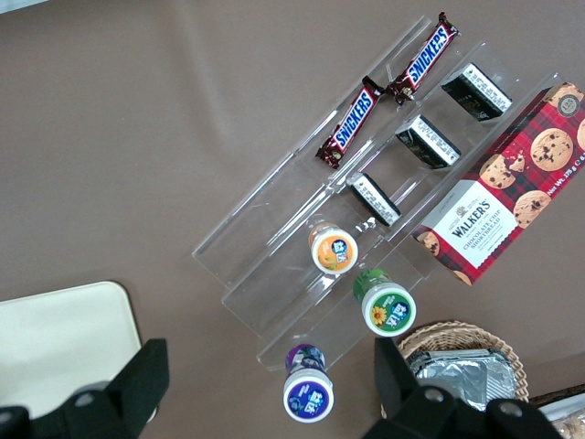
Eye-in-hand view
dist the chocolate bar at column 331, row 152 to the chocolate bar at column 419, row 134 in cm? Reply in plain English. I'd say 13.5 centimetres.
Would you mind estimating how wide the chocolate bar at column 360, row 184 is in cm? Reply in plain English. 2.6 centimetres wide.
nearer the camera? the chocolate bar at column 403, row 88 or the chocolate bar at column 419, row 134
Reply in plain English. the chocolate bar at column 419, row 134
